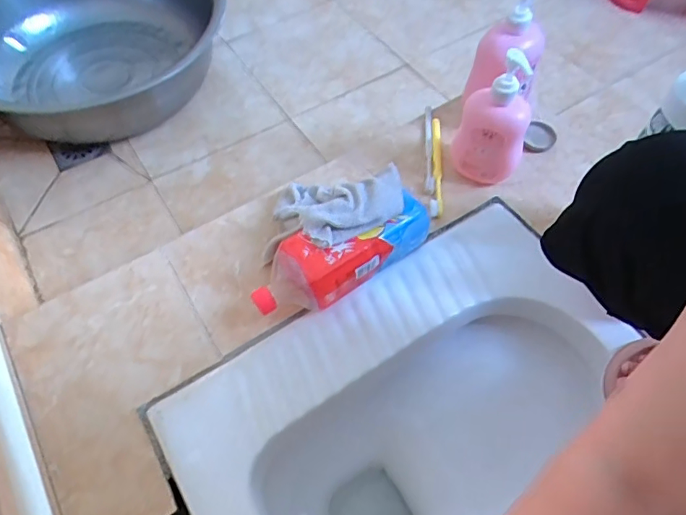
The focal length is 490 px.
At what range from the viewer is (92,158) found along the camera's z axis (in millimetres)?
1012

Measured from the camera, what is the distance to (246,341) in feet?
1.89

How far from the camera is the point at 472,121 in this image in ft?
1.99

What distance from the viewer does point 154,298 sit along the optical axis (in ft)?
1.99

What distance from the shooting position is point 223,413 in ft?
1.71

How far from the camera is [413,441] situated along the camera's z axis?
640mm

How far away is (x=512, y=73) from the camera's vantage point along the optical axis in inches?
22.16

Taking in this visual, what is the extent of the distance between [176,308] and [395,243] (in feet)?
0.90

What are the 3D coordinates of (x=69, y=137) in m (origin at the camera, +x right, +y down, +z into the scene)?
(-0.537, -0.235, 0.964)

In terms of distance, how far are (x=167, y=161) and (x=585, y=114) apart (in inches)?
34.19

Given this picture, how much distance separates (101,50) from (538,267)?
118.0 centimetres

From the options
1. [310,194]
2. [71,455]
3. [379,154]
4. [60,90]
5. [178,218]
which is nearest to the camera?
[71,455]

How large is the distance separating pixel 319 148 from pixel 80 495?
0.75 metres

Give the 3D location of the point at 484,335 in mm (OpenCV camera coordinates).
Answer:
(178, 98, 615)

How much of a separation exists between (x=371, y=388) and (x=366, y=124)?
24.88 inches

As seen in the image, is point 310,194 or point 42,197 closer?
point 310,194

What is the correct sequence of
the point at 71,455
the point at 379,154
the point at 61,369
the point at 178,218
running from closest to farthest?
the point at 71,455
the point at 61,369
the point at 379,154
the point at 178,218

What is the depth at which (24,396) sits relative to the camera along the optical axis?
21.01 inches

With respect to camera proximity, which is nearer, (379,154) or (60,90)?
(379,154)

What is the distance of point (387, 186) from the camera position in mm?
588

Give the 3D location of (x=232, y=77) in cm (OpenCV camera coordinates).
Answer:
(-29.8, -48.5, 132.1)

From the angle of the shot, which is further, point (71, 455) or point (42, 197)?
point (42, 197)

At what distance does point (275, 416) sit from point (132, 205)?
1.857 ft
